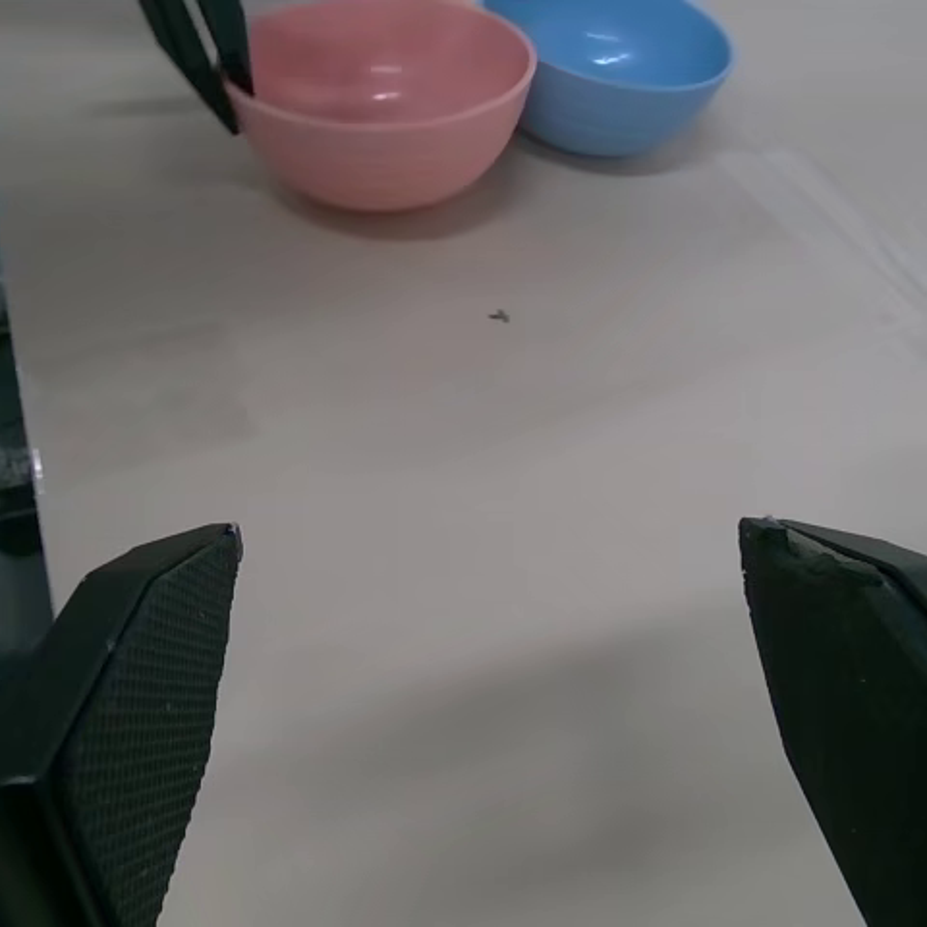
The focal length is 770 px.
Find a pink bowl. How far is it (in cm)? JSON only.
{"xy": [387, 97], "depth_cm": 37.6}
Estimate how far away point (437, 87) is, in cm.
37.2
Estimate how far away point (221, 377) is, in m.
0.278
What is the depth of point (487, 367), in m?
0.297
